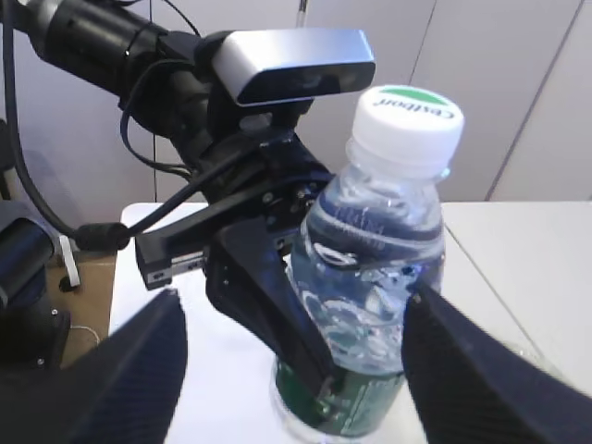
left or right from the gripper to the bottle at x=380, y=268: right
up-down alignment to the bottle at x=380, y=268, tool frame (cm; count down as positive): 2.9
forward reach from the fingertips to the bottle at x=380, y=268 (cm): 6.0
